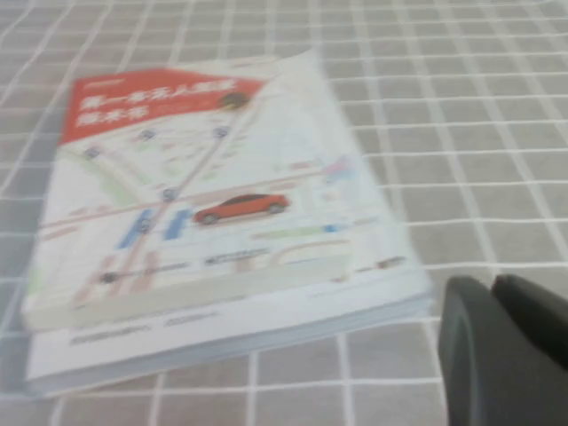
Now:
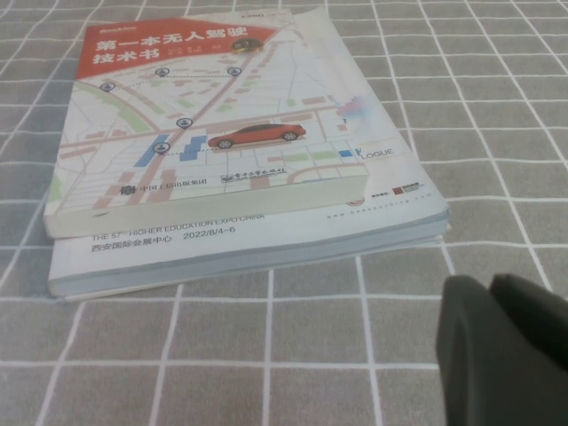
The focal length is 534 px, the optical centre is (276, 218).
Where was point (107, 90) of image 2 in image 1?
[92, 156]
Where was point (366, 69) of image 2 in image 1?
[353, 117]
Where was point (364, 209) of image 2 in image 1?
[347, 286]
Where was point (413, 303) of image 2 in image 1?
[396, 391]
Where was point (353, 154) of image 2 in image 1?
[338, 229]
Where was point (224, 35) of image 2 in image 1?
[211, 88]
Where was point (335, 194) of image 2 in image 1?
[319, 273]
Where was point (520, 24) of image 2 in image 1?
[509, 62]
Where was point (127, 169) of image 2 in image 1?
[109, 251]
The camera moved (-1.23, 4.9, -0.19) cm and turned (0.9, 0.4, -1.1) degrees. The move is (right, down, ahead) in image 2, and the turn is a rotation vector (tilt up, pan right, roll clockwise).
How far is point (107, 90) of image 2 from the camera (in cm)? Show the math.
In image 1: (92, 156)
Lens distortion: small
Corrected for the turn = (92, 156) rotated by (-0.9, -0.4, 1.1) degrees = (89, 161)
Disparity in y = 161 - 90 = 71 px
Pixels from centre = 161 - 218 = -57 px
Depth = (focal length · move down - pixels from centre · move ahead) / disparity = (534 · 4.9 - (-57) · (-0.19)) / 71 = (2616.6 - 10.83) / 71 = 2605.77 / 71 = 36.7 cm
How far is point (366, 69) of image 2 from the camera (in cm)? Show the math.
In image 1: (353, 117)
Lens distortion: small
Corrected for the turn = (353, 117) rotated by (-0.9, -0.4, 1.1) degrees = (351, 127)
Disparity in y = 127 - 69 = 58 px
Pixels from centre = 127 - 218 = -91 px
Depth = (focal length · move down - pixels from centre · move ahead) / disparity = (534 · 4.9 - (-91) · (-0.19)) / 58 = (2616.6 - 17.29) / 58 = 2599.31 / 58 = 44.8 cm
